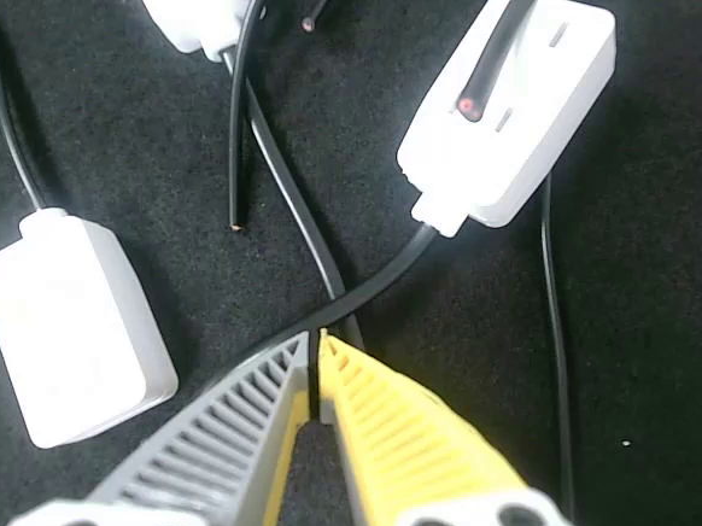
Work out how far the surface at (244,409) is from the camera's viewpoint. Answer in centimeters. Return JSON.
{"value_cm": 9.7}
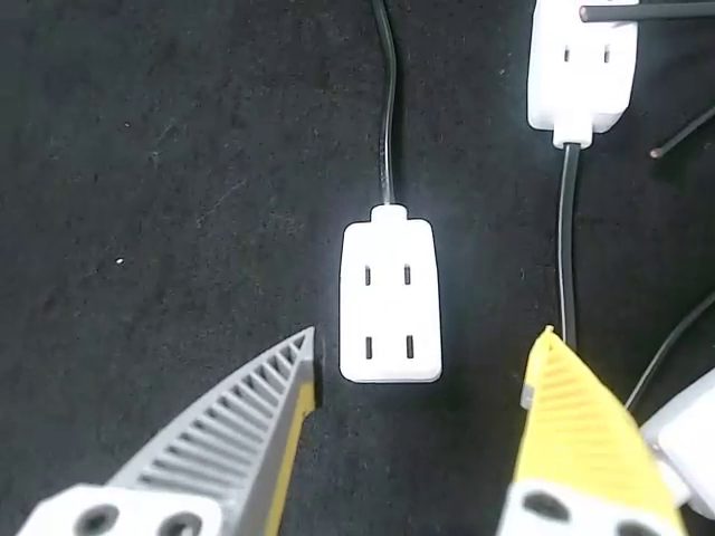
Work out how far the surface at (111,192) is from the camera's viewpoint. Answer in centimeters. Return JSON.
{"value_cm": 18.8}
